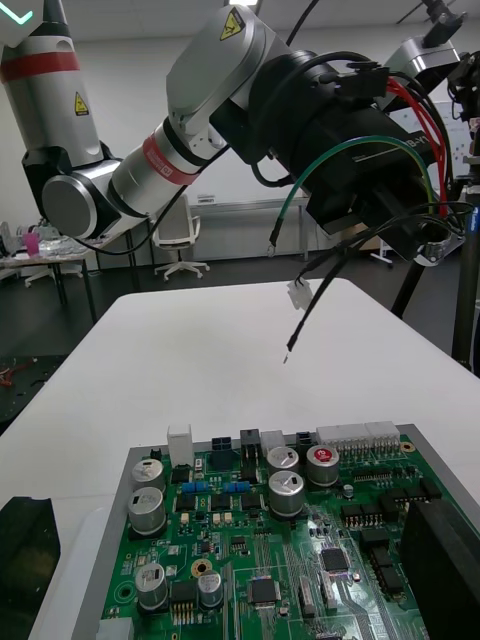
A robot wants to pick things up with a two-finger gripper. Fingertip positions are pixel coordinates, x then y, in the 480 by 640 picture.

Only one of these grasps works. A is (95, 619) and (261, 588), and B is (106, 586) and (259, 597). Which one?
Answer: B

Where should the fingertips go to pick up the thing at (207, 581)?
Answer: [[174, 633], [179, 559]]

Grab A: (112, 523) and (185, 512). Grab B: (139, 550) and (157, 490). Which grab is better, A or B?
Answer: A

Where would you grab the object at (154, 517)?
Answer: [[108, 530], [186, 506]]

